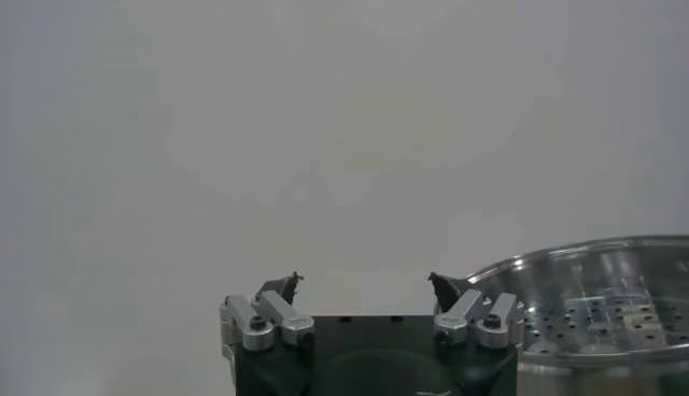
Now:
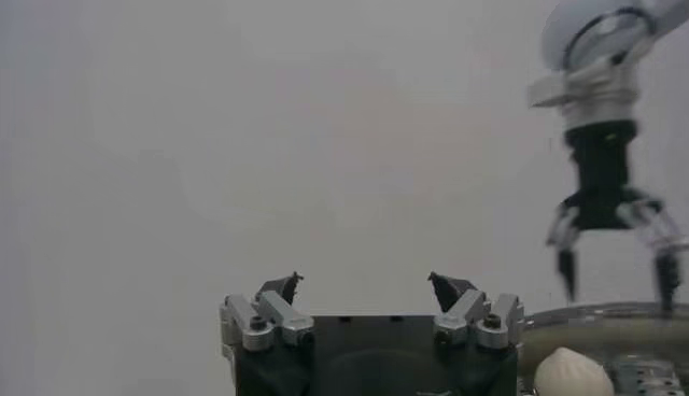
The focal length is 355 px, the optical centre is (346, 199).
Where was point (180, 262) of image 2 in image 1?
[169, 224]
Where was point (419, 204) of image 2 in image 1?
[407, 156]
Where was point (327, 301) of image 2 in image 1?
[320, 256]
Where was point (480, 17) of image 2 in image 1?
out of view
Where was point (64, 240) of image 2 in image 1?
[47, 208]
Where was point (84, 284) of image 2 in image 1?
[73, 251]
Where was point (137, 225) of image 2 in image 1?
[121, 189]
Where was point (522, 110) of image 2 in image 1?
[509, 55]
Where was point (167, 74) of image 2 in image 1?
[138, 29]
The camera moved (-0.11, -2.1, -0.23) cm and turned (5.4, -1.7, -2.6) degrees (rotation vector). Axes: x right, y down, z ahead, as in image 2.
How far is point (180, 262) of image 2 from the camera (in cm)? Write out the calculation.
Same point in image 1: (169, 224)
Lens distortion: small
Without the rotation = (169, 224) rotated by (-5.4, 1.7, 2.6) degrees = (179, 250)
Disparity in y = 250 - 262 = -12 px
Pixels from centre = 250 - 199 = 51 px
Depth = (focal length * move down - pixels from centre * move ahead) / disparity = (355 * (-2.1) - 51 * (-0.23)) / (-12) = (-745.5 - (-11.73)) / (-12) = -733.77 / (-12) = 61.1 cm
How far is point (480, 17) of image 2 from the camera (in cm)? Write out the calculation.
Same point in image 1: out of view, so can't triangulate
Estimated depth ≈ 65.1 cm
